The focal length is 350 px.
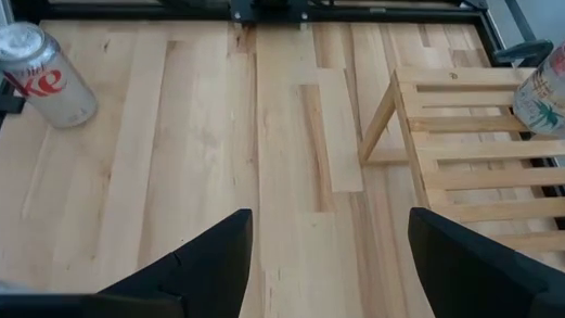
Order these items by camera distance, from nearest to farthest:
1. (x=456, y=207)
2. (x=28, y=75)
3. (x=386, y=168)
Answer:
1. (x=456, y=207)
2. (x=28, y=75)
3. (x=386, y=168)

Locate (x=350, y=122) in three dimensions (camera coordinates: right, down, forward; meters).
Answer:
(0.098, -0.053, 0.500)

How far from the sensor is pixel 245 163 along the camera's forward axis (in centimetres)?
46.4

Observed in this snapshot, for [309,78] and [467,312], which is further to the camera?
[309,78]

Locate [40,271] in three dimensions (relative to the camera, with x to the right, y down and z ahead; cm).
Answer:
(-26.3, 12.3, 39.5)

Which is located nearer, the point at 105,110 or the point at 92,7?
the point at 105,110

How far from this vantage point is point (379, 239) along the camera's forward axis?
422 mm

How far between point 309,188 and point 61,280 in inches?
11.65

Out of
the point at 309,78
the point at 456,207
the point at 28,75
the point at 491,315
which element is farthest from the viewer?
the point at 309,78

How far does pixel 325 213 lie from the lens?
0.436m

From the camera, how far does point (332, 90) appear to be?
525mm

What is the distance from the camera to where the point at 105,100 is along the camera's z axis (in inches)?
19.82

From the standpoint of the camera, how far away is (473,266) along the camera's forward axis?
0.233ft

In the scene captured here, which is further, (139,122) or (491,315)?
(139,122)

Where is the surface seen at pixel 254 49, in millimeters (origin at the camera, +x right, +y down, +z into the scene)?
(-44, -172, 557)

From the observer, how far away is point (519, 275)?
0.061 m

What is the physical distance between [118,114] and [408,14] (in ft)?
1.599

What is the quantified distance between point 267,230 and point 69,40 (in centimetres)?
42.5

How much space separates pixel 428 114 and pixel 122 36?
48.1cm

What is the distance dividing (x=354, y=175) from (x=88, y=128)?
1.176 feet

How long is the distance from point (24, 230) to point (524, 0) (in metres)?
2.538

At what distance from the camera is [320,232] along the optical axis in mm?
424

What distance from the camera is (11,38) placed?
391mm
